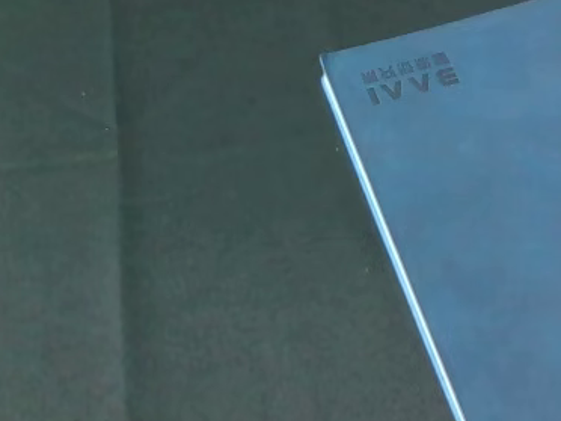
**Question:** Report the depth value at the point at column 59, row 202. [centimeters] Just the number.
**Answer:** 42

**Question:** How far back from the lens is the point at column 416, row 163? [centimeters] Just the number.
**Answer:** 41

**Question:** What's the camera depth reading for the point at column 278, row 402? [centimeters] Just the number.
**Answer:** 37

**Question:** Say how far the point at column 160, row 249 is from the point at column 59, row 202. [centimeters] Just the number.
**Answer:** 6

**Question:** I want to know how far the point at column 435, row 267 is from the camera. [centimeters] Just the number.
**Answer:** 38

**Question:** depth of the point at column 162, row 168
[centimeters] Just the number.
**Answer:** 43

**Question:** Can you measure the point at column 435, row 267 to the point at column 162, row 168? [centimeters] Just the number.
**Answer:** 14

